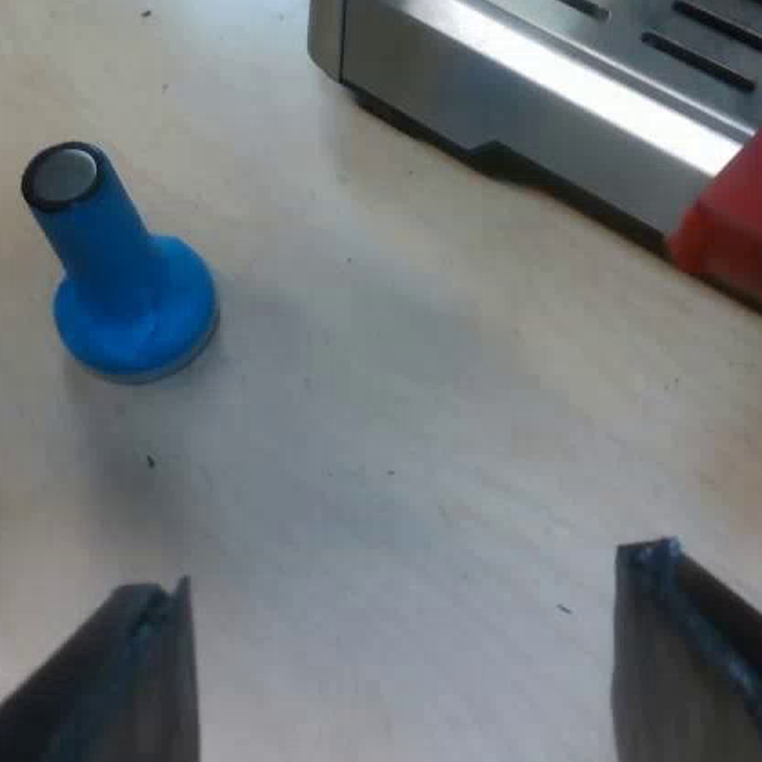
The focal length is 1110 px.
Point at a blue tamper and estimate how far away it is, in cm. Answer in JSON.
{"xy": [122, 284], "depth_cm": 32.7}
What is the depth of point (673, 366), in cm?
33.3
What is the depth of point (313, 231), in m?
0.373
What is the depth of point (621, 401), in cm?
33.0
